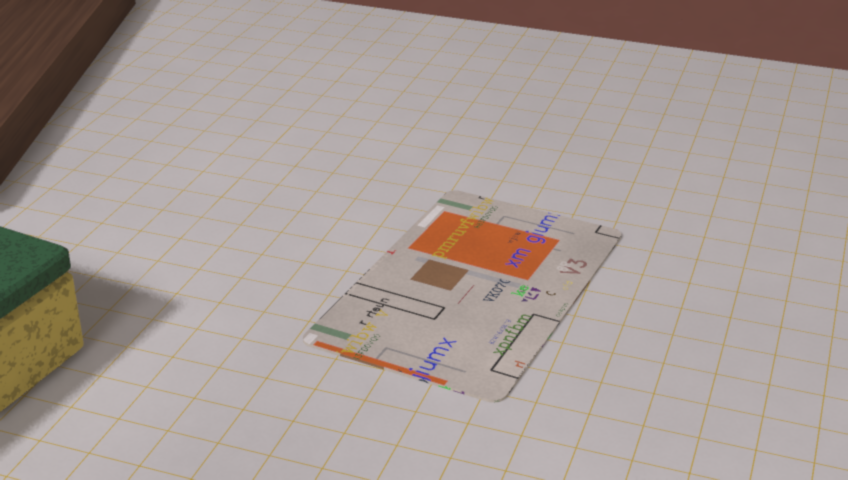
The camera sees the card near [466, 294] at a depth of 33.5cm.
In the real scene, the card near [466, 294] and the spot at pixel [212, 473] are separated by 8.8cm, point to point.
The estimated distance from the spot at pixel [426, 278] to the spot at pixel [489, 310] is 2.2cm.
From the lens, the spot at pixel [89, 60] is about 46.0cm away.
From where the picture was taken, the spot at pixel [583, 226] is about 36.5cm away.
The straight-line distance between the spot at pixel [89, 60] and the spot at pixel [206, 225] is 12.5cm.
The depth gap between the spot at pixel [22, 341] and the farther spot at pixel [426, 278] is 4.9cm.
The camera sees the spot at pixel [489, 310] at a depth of 32.9cm.
